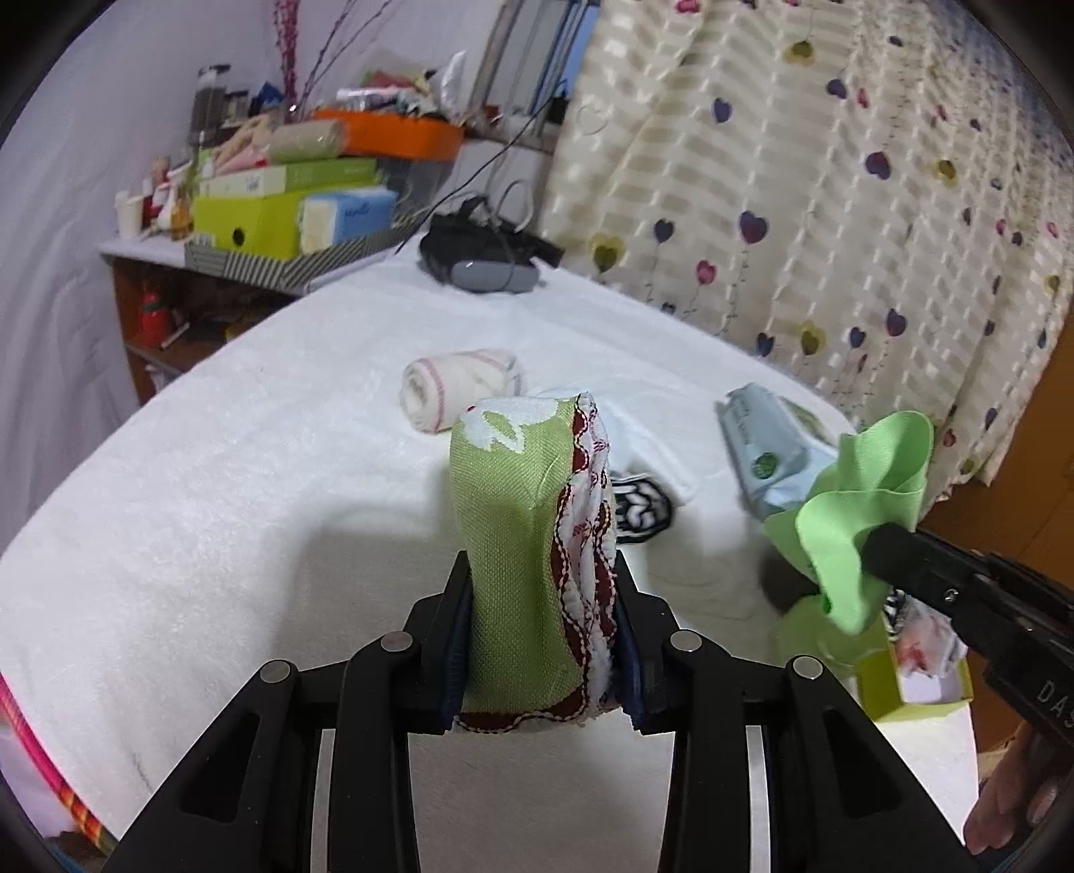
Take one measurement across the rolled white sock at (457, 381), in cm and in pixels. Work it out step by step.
Actual size ≈ 8.1 cm
Opposite edges: (402, 409), (514, 354)
Apparent size = √((514 - 402)² + (409 - 354)²) = 125 px
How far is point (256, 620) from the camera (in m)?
0.137
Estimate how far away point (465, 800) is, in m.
0.112
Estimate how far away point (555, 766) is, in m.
0.131
